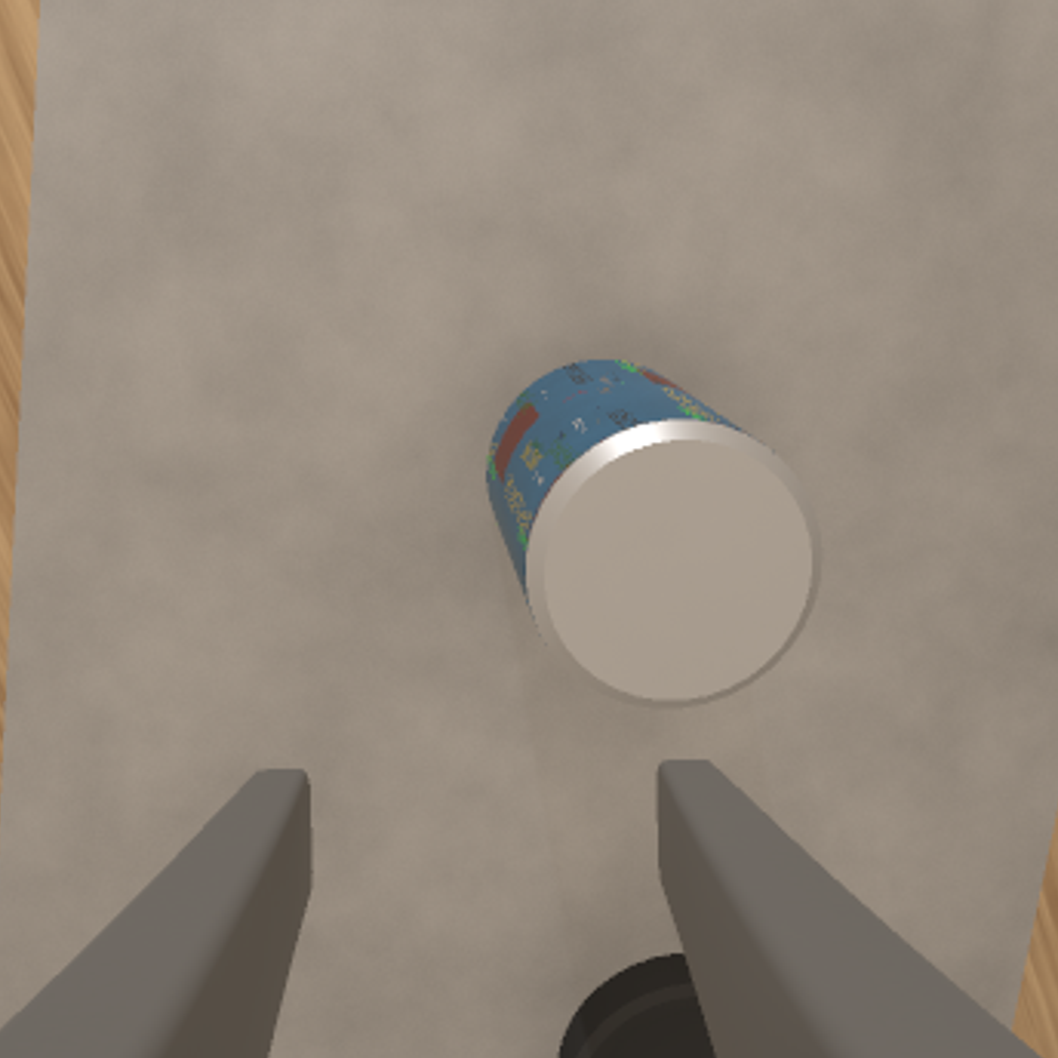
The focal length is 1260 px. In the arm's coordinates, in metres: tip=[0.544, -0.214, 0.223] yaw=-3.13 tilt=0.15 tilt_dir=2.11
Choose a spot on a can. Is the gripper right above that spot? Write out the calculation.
Can: at (650, 536)
Where the gripper would land: (409, 411)
Offset right in the image ≈ 0.054 m
Offset up in the image ≈ -0.013 m
Image right, in the arm's axes = (cos(yaw), sin(yaw)) = (cos(-3.13), sin(-3.13)) = (-1.000, -0.012)
Image up, in the arm's axes = (-sin(yaw), cos(yaw)) = (0.012, -1.000)
Move = offset right × image right + offset up × image up = 0.054 × (-1.000, -0.012) + (-0.013) × (0.012, -1.000) = (-0.054, 0.012) m
Goal = tip + move = (0.544, -0.214) + (-0.054, 0.012) = (0.490, -0.202) m
Length of the move = √((-0.054)² + 0.012²) = 0.055 m
Lined up (within 0.02 m)? 0.055 ≥ 0.02, so no
